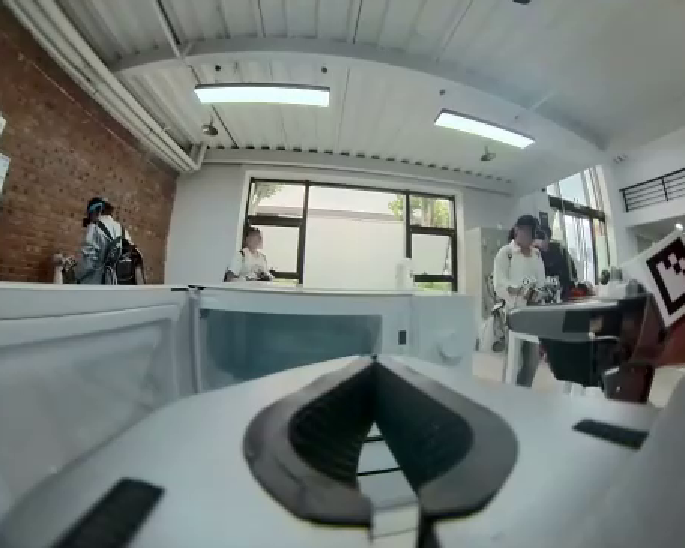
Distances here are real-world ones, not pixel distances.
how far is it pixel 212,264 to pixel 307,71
2546 mm
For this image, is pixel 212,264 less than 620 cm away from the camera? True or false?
true
